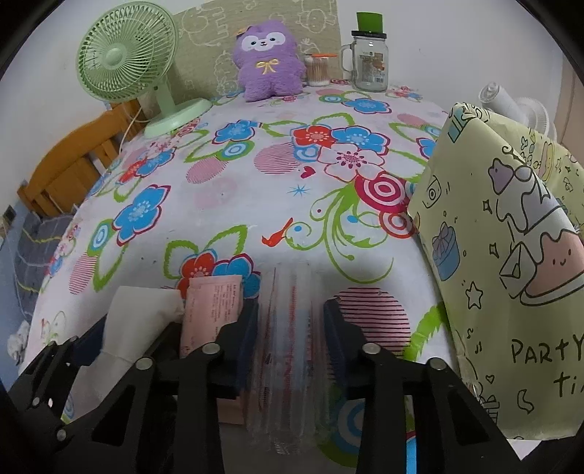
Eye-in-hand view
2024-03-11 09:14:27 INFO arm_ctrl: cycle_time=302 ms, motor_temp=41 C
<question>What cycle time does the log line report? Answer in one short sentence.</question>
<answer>The cycle time is 302 ms.</answer>
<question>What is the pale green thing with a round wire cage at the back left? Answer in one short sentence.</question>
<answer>It is an electric fan.</answer>
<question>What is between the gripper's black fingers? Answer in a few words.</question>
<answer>A clear plastic container</answer>
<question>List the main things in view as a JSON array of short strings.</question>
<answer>["table", "floral tablecloth", "green fan", "purple plush toy", "glass jar with green lid", "animal-print box or bag", "clear plastic container", "pink flat item", "wooden chair", "black gripper"]</answer>
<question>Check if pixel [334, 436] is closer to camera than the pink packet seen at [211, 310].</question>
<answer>Yes</answer>
